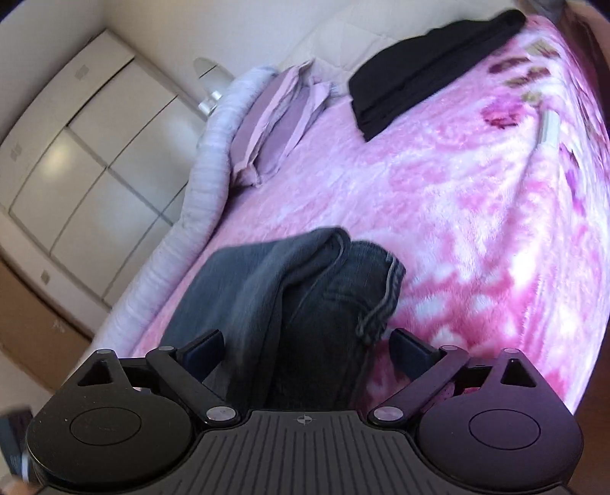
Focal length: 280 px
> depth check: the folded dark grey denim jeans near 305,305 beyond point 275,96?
Nope.
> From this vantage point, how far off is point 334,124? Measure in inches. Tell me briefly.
Point 334,124 sits 25.2 in from the camera.
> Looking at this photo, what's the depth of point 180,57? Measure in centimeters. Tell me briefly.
From the viewpoint of this photo, point 180,57 is 132.8 cm away.
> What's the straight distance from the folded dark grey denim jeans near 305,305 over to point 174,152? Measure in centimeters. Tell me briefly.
Straight-line distance, the folded dark grey denim jeans near 305,305 to point 174,152: 211.1 cm.
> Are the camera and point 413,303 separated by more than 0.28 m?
Nope.
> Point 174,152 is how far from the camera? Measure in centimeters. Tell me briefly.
Point 174,152 lies at roughly 183.5 cm from the camera.
